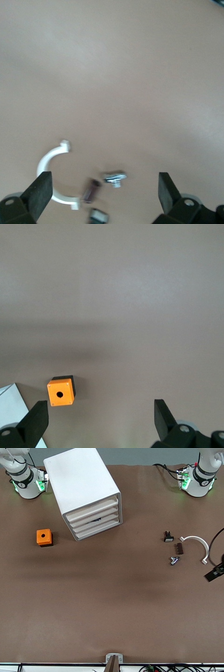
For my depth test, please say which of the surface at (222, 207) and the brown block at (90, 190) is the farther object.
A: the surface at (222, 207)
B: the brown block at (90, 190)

B

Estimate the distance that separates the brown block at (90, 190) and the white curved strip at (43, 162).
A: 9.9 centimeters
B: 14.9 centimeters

B

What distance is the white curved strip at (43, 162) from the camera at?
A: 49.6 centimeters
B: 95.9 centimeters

A

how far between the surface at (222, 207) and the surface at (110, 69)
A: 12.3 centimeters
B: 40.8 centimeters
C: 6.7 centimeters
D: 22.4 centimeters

B

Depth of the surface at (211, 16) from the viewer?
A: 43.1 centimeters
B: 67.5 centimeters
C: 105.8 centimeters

A

